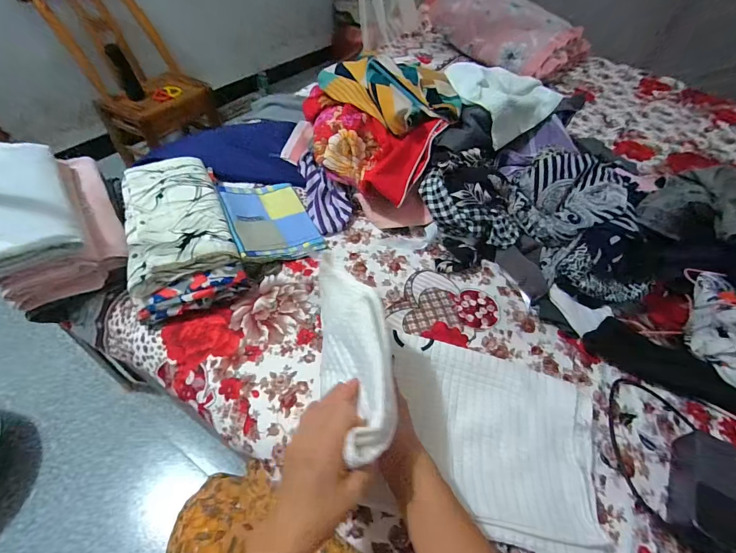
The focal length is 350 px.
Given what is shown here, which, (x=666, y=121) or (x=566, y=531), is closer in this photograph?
(x=566, y=531)

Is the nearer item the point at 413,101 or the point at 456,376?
the point at 456,376

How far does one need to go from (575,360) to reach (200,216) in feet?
2.10

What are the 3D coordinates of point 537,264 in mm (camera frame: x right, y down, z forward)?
(293, -21, 609)

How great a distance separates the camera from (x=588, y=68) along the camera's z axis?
1.23m

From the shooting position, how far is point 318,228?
656 mm

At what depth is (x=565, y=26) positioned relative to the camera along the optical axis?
3.723ft

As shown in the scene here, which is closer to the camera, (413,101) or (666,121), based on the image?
(413,101)

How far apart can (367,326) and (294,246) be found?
292mm

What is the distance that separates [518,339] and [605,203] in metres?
0.25

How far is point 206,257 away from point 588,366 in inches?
23.90

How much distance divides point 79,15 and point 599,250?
66.72 inches

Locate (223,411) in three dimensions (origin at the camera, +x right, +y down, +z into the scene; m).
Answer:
(-0.191, 0.178, 0.467)

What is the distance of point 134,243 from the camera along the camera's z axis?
530mm

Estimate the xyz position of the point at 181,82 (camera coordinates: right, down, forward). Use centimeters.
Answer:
(-72.7, -75.6, 138.1)

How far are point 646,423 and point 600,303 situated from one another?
0.599 feet

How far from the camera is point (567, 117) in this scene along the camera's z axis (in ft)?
2.38

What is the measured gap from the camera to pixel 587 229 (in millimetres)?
561

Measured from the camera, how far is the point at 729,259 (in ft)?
1.92

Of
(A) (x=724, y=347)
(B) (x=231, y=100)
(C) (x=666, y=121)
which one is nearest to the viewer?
(A) (x=724, y=347)

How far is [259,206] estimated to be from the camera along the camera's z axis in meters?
0.66

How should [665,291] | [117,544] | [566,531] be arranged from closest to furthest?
[566,531] → [665,291] → [117,544]

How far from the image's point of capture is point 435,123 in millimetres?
664
